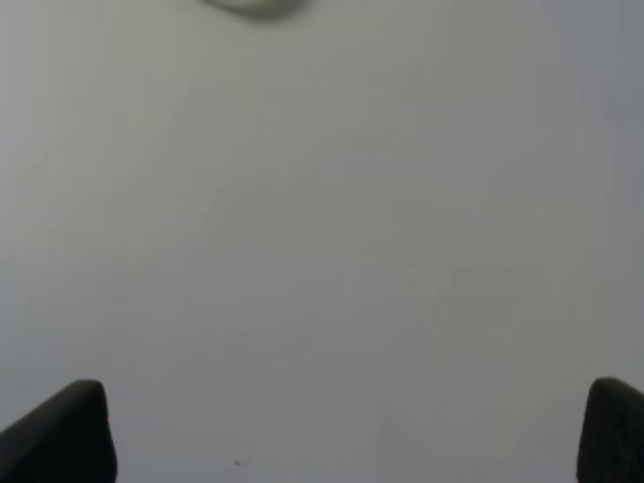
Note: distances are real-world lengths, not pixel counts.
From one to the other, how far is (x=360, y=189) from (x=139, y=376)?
0.17 metres

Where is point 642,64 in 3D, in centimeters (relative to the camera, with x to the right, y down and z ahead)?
(22.3, -12.5, 42.3)

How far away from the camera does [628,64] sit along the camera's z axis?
1.383 feet

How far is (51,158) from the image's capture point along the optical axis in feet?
1.18

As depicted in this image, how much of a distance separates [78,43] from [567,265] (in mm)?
333

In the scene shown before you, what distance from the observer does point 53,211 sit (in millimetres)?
353

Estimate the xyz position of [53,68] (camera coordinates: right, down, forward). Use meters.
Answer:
(-0.161, -0.107, 0.371)

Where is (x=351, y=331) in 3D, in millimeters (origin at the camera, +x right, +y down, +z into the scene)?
(19, 51, 361)

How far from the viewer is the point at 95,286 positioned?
1.141 ft

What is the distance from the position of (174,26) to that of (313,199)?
14.1 cm

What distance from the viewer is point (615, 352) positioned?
1.241 feet

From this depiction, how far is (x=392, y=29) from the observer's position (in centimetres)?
40.5

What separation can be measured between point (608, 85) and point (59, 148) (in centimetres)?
35.7

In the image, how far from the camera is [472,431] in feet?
1.17

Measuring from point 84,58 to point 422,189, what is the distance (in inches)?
8.80

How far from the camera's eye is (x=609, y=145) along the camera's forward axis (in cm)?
40.7

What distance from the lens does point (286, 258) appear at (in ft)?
1.20

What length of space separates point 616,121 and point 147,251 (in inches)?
12.48
